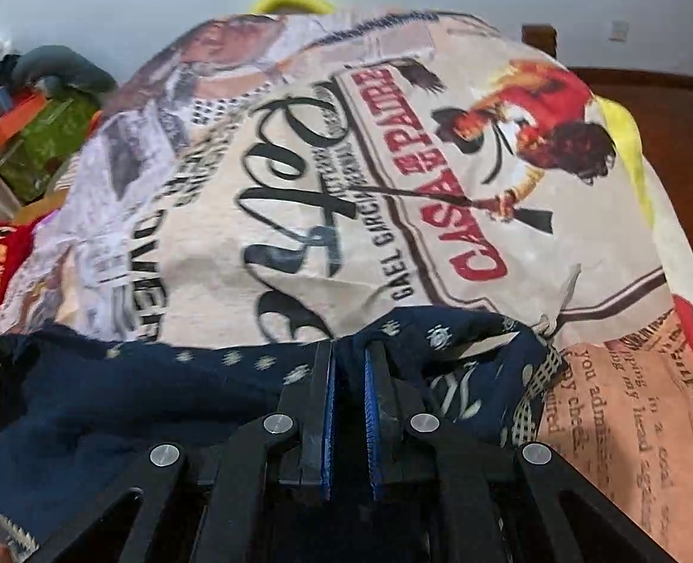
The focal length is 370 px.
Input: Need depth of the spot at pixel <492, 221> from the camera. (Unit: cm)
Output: approx. 23.7 cm
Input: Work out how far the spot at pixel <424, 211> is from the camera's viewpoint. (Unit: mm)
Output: approx. 239 mm
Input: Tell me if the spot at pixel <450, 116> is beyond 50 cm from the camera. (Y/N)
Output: N
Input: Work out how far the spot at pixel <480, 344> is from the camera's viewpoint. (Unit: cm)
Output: approx. 14.0 cm
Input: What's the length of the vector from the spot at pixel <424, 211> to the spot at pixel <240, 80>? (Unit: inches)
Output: approx. 14.9 in
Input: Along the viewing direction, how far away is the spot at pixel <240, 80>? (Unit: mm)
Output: approx. 452 mm
